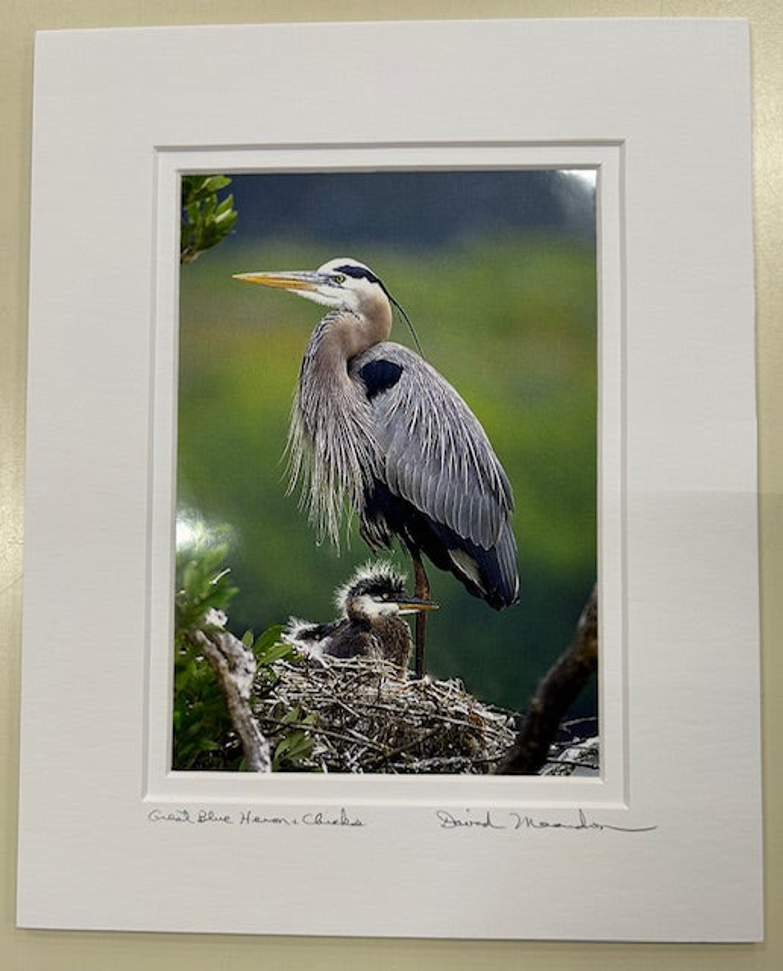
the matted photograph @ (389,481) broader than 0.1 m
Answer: Yes
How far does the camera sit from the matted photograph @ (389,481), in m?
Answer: 0.397 m
